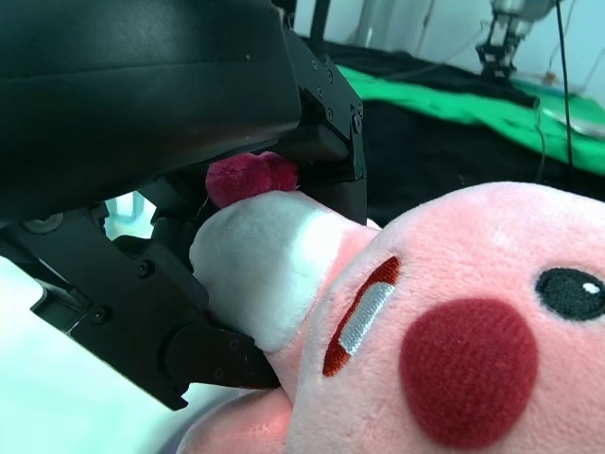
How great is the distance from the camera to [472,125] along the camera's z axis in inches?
25.04

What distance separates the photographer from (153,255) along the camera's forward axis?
0.274 feet

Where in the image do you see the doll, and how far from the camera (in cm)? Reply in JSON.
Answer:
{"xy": [444, 351], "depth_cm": 6.7}

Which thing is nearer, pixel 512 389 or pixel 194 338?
pixel 512 389

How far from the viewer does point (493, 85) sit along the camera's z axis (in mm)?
913

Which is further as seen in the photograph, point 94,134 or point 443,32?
point 443,32

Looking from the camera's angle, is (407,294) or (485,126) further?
(485,126)

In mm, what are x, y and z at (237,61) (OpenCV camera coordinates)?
(-14, -32, 73)

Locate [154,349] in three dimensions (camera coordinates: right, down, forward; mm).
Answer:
(-34, 27, 83)

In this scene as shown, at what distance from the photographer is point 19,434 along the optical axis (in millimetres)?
190

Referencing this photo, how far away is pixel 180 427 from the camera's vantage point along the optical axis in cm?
20.9

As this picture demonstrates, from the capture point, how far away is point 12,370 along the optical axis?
0.717 ft

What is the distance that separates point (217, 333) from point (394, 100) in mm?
678

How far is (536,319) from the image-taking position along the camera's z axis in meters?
0.07

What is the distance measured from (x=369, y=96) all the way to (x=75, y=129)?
713 mm

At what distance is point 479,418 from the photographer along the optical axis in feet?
0.20

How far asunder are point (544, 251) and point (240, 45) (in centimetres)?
7.2

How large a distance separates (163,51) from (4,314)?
0.28m
